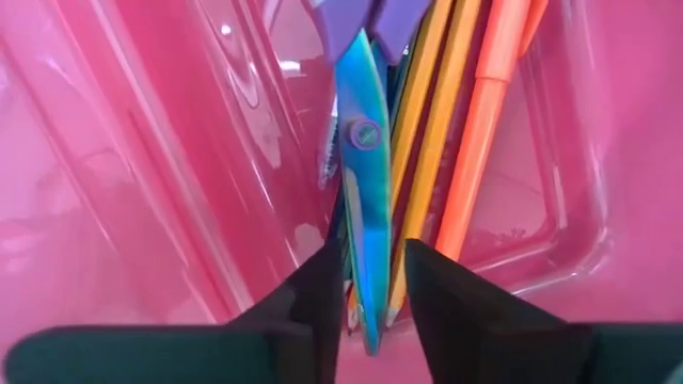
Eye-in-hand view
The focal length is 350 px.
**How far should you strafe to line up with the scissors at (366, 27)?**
My estimate is 5 millimeters left.

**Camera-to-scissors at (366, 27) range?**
I'd say 86 millimeters.

